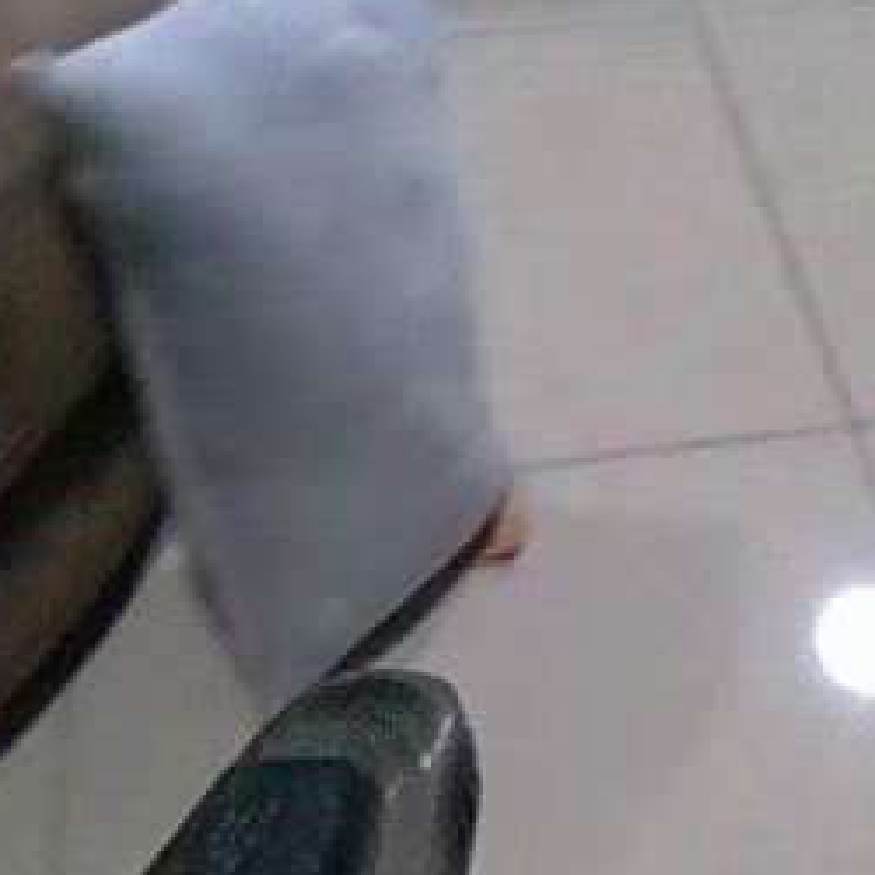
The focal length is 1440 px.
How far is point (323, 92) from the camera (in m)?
0.732
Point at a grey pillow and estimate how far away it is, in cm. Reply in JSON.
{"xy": [257, 134], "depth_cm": 70.6}
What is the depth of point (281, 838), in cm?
7.2
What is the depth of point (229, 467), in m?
0.801
